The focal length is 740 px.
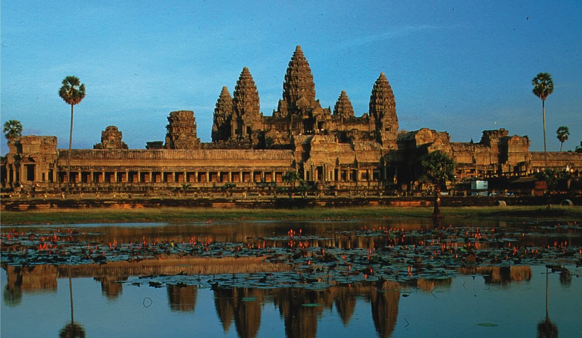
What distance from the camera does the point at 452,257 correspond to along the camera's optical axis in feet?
79.1

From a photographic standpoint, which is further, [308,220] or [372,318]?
[308,220]

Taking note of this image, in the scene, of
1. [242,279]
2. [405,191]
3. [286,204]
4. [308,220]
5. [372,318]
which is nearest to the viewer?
[372,318]

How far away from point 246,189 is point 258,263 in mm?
55270

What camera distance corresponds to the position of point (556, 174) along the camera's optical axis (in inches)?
3113

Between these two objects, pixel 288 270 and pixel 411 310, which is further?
pixel 288 270

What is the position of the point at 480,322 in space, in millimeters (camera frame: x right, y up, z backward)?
(3928, -3184, -15359)

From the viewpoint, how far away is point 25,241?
3117 cm

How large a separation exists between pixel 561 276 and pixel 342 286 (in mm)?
6489

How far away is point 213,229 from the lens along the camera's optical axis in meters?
38.9

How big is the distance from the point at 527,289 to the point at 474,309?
303 cm

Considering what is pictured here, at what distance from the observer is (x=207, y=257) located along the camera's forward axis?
977 inches

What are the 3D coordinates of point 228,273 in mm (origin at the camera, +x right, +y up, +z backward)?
(-1792, -2992, -21250)

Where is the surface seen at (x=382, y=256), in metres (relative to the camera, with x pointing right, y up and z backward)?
(3.01, -2.89, -24.39)

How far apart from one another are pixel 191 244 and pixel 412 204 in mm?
32891

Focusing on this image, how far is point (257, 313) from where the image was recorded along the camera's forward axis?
52.3ft

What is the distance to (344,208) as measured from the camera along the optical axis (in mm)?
56281

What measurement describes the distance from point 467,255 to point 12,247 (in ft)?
55.3

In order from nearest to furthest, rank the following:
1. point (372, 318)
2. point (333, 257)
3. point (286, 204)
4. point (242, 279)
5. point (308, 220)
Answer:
point (372, 318) → point (242, 279) → point (333, 257) → point (308, 220) → point (286, 204)

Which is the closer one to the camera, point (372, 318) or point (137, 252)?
point (372, 318)

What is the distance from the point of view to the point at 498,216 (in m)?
50.0

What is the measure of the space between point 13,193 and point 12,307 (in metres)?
54.9

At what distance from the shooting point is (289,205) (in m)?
56.9
